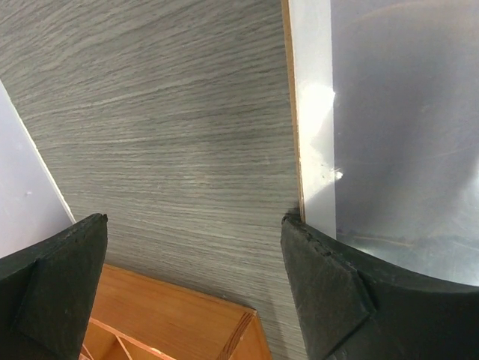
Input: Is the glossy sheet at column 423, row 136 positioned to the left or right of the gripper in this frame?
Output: Right
